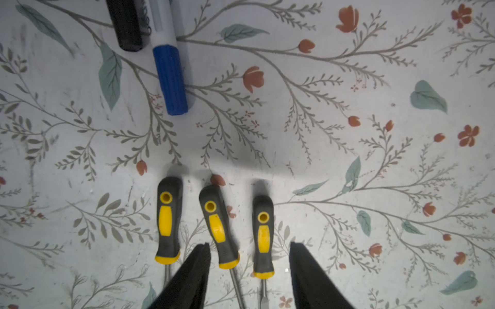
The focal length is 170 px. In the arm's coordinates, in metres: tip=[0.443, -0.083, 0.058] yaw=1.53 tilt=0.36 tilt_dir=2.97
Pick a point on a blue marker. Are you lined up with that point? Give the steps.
Blue marker: at (162, 36)
Where the gripper would land: (244, 216)
Gap right in the picture ≈ -0.048 m
Gap up in the picture ≈ 0.114 m
Picture right, in the arm's axes = (cos(yaw), sin(yaw)) = (cos(1.53), sin(1.53)) = (0.041, 0.999)
Picture up, in the arm's axes = (-sin(yaw), cos(yaw)) = (-0.999, 0.041)
Move = gap right × picture right + gap up × picture up = -0.048 × (0.041, 0.999) + 0.114 × (-0.999, 0.041) = (-0.116, -0.043) m
New position = tip + move = (0.443, -0.083) + (-0.116, -0.043) = (0.327, -0.126) m
Distance to move = √((-0.116)² + (-0.043)²) = 0.124 m
Lined up (within 0.02 m)? 0.124 ≥ 0.02, so no
